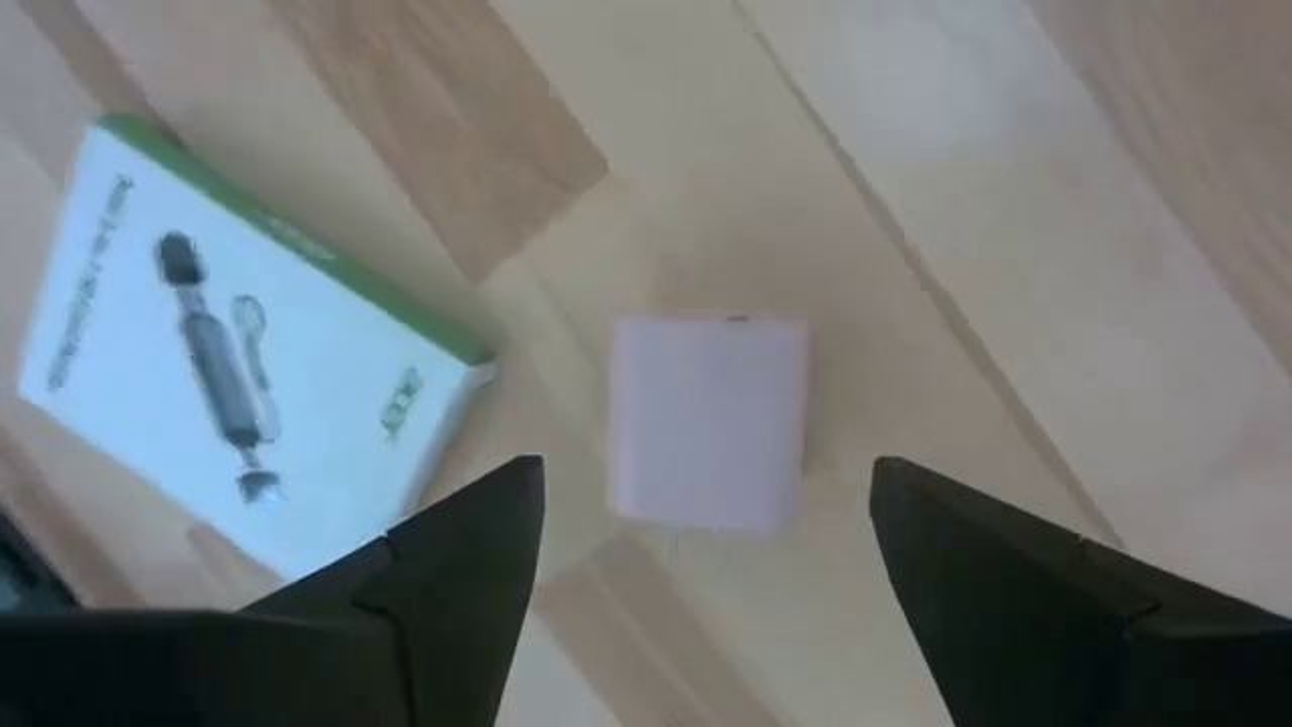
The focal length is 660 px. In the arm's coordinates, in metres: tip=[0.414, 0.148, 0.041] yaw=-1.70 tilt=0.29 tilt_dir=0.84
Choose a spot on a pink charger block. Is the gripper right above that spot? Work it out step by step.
Pink charger block: pixel (707, 423)
Spot straight below the gripper: (729, 431)
Offset right in the image ≈ -0.005 m
Offset up in the image ≈ 0.001 m
Image right, in the arm's axes = (cos(yaw), sin(yaw)) = (cos(-1.70), sin(-1.70)) = (-0.129, -0.992)
Image up, in the arm's axes = (-sin(yaw), cos(yaw)) = (0.992, -0.129)
Move = offset right × image right + offset up × image up = -0.005 × (-0.129, -0.992) + 0.001 × (0.992, -0.129) = (0.002, 0.005) m
Goal = tip + move = (0.414, 0.148) + (0.002, 0.005) = (0.416, 0.153) m
Distance to move = √(0.002² + 0.005²) = 0.005 m
Lined up (within 0.02 m)? 0.005 < 0.02, so yes
